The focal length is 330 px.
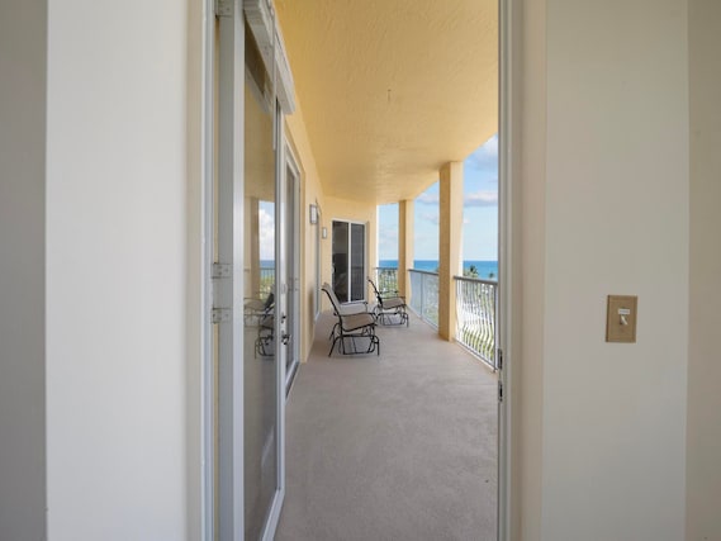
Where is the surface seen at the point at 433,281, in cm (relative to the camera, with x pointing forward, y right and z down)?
(629, 142, 22)

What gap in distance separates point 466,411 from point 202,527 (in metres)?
2.24

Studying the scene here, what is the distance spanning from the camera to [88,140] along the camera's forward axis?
1.63 ft

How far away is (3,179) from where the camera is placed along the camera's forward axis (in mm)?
433

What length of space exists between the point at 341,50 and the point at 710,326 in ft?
7.77

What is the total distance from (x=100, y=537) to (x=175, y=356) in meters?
0.32

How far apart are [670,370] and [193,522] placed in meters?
1.25

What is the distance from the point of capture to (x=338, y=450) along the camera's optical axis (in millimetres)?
2114

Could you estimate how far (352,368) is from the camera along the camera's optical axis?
12.2 feet

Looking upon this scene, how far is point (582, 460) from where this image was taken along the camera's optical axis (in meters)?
0.83

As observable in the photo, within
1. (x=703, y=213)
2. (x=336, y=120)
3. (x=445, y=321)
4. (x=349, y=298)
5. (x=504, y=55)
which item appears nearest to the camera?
(x=703, y=213)

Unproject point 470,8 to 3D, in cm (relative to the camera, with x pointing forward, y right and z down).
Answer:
(181, 61, -145)

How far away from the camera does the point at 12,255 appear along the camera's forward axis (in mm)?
439

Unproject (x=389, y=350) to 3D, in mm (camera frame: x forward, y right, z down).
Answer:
(4465, 404, 1075)

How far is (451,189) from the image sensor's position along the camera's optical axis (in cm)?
483

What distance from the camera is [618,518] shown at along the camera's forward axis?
0.84m

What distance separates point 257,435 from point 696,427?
4.59ft

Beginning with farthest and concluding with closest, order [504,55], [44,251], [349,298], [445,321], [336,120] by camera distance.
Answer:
[349,298] > [445,321] > [336,120] > [504,55] > [44,251]

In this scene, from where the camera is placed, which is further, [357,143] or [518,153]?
[357,143]

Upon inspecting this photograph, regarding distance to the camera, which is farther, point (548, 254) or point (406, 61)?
point (406, 61)

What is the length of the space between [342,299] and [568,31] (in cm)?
745

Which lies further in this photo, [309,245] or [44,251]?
[309,245]

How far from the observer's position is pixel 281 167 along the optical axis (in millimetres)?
1742
